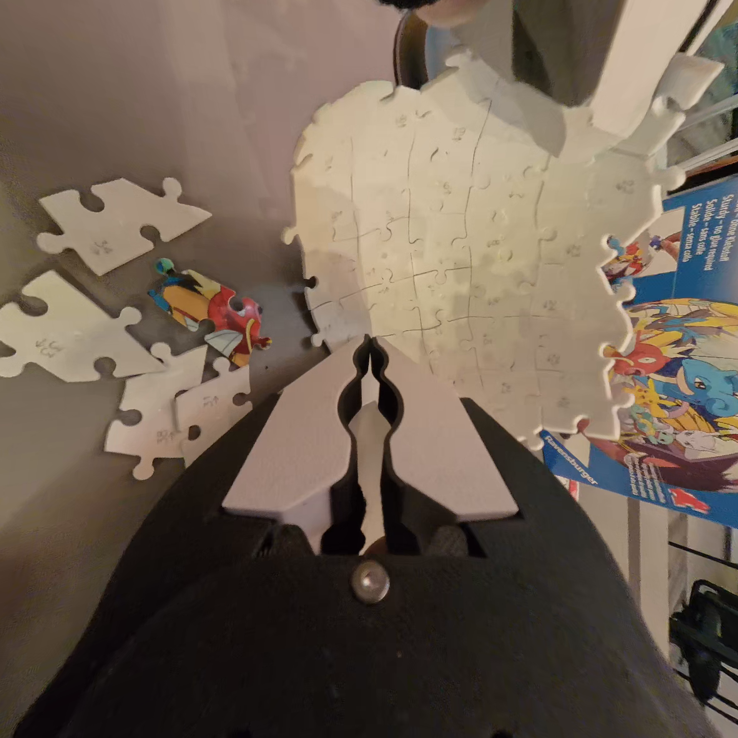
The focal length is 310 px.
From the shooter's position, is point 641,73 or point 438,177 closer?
point 641,73

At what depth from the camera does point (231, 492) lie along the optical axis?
67 mm

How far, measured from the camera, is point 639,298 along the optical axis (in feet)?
0.591

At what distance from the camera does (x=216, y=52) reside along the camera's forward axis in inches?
4.54

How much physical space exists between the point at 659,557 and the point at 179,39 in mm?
761

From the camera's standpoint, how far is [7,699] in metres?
0.089

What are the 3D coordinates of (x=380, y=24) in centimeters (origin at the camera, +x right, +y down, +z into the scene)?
(0.6, -17.4, 15.6)

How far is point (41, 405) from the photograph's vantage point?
9.1cm

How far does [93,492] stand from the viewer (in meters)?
0.099

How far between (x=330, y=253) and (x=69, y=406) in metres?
0.102

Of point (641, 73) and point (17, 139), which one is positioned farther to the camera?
point (17, 139)

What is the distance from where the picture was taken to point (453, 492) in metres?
0.068

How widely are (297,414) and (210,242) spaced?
0.077 meters

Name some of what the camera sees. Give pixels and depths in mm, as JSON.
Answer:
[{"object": "puzzle box", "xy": [678, 359], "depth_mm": 175}]

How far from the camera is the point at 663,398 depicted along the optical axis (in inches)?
7.36

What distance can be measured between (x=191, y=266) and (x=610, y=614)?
0.143 m

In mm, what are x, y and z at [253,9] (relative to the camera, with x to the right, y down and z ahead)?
(-46, -142, 122)
